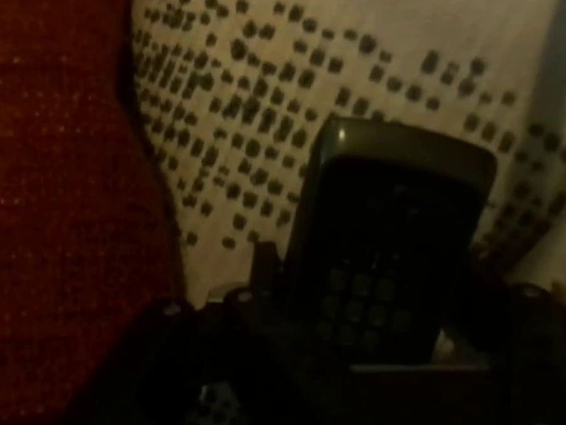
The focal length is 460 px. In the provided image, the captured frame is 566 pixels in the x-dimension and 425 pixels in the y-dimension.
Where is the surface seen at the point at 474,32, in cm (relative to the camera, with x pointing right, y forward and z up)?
(6.0, 14.5, 5.6)

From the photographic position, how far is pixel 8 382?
12.5 centimetres

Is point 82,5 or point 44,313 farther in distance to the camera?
point 82,5

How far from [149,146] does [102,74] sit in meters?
0.035

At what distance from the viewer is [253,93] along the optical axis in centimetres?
16.2

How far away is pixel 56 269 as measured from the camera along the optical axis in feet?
0.435

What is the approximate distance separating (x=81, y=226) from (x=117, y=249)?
0.042 feet

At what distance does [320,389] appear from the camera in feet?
0.268

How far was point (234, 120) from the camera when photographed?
6.48 inches

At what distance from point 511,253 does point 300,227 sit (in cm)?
7.5

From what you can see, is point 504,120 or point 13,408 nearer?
point 13,408

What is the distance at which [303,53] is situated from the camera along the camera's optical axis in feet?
0.513

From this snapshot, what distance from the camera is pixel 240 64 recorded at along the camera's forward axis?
16.3cm

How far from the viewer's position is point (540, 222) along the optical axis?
15.5 cm

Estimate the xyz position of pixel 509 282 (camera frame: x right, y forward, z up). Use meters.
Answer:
(0.078, 0.160, -0.024)

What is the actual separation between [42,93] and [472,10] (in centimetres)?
13.4

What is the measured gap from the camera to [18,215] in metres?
0.131

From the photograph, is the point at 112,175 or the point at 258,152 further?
the point at 258,152

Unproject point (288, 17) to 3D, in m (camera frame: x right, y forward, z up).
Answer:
(0.002, 0.157, 0.067)

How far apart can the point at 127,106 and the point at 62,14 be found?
0.135 ft
